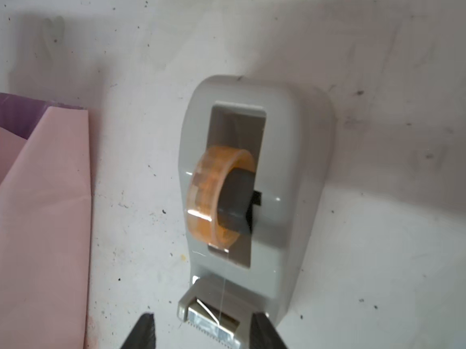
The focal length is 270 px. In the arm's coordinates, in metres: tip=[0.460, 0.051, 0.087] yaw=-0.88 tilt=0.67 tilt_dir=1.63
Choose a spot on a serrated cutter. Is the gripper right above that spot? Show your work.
Serrated cutter: pixel (212, 325)
Spot straight below the gripper: (243, 281)
Error right in the image ~ -0.012 m
Error up in the image ~ -0.019 m
Image right, in the arm's axes = (cos(yaw), sin(yaw)) = (cos(-0.88), sin(-0.88)) = (0.637, -0.771)
Image up, in the arm's axes = (-sin(yaw), cos(yaw)) = (0.771, 0.637)
Move = error right * image right + error up * image up = -0.012 * (0.637, -0.771) + (-0.019) * (0.771, 0.637) = (-0.022, -0.003) m
Target = tip + move = (0.460, 0.051) + (-0.022, -0.003) = (0.438, 0.048) m
Length of the move = sqrt((-0.022)**2 + (-0.003)**2) = 0.022 m
Lined up (within 0.02 m)? 0.022 >= 0.02, so no
